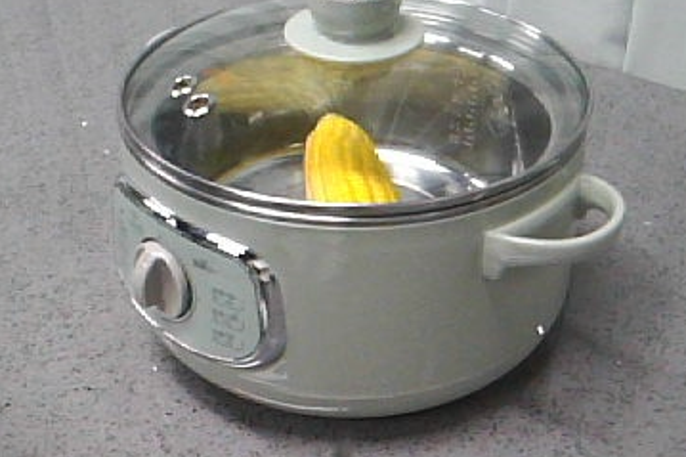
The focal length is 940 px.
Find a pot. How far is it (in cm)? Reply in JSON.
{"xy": [323, 308], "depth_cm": 41.5}
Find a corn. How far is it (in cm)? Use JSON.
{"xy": [344, 171], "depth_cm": 50.6}
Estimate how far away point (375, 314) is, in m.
0.42
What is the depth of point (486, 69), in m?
0.54
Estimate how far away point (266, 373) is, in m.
0.45
